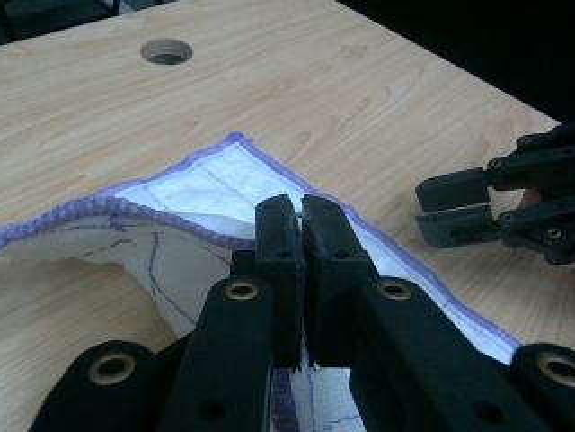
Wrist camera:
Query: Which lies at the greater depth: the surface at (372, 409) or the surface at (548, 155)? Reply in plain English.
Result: Depth comparison of the surface at (372, 409) and the surface at (548, 155): the farther is the surface at (548, 155).
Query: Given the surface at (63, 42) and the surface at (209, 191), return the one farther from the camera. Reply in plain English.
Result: In this photo, of the surface at (63, 42) and the surface at (209, 191), the more distant one is the surface at (63, 42).
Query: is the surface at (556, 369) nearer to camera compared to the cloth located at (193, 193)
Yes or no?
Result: Yes.
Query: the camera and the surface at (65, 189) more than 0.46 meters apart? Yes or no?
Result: No.
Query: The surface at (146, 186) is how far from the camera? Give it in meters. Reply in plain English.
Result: The depth of the surface at (146, 186) is 0.258 meters.
